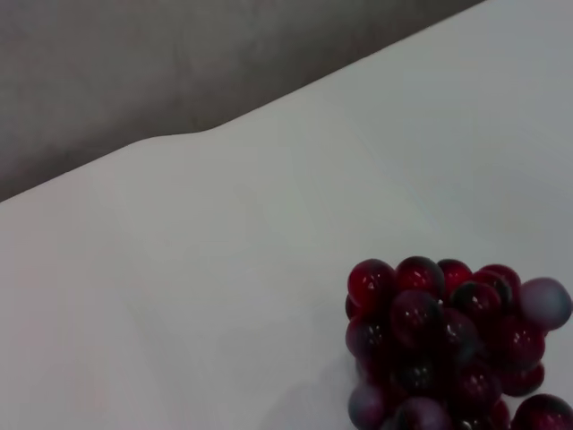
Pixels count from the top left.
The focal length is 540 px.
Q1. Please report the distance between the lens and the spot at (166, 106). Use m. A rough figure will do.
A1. 0.39 m.

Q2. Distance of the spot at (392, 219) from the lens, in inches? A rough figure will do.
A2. 12 in.

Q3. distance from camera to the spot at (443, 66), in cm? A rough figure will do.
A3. 38 cm.

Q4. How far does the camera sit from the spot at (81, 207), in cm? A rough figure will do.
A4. 34 cm.

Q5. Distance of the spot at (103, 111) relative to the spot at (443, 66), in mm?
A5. 234 mm.

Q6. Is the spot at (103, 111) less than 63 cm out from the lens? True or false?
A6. True.

